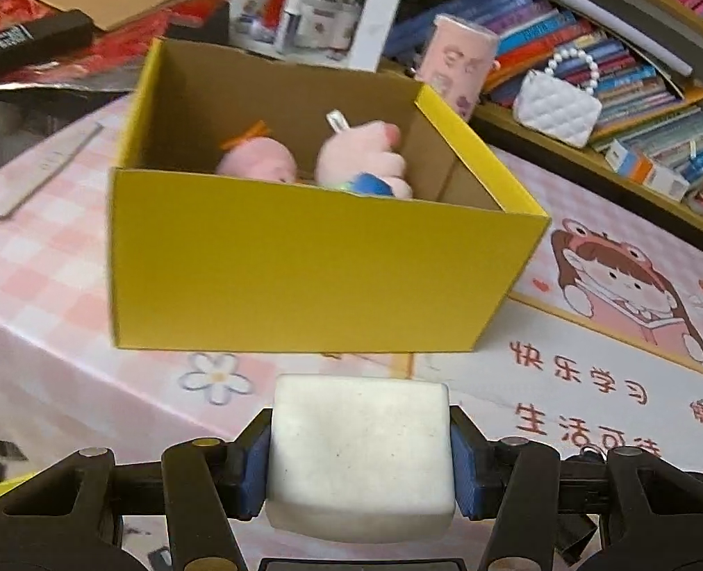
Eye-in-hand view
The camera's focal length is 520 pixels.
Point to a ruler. 48,172
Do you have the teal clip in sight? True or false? False
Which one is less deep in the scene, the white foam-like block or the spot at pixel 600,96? The white foam-like block
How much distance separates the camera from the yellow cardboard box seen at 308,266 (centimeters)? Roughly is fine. 27 centimetres
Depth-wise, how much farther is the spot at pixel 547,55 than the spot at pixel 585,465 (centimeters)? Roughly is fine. 60 centimetres
